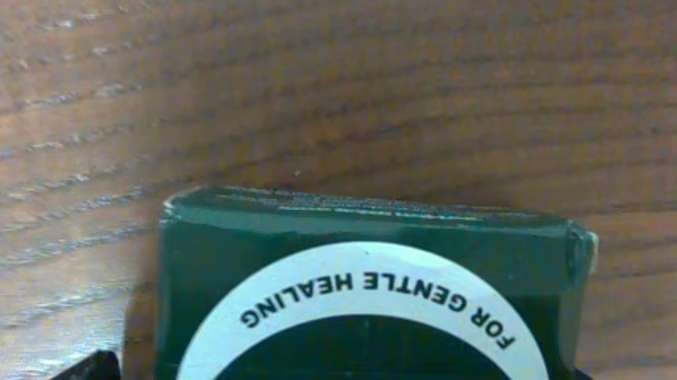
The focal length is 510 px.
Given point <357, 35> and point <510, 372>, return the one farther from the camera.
Point <357, 35>
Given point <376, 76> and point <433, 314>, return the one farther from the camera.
Point <376, 76>
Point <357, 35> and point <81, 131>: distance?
5.4 centimetres
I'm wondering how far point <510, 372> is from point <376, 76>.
5.5 centimetres
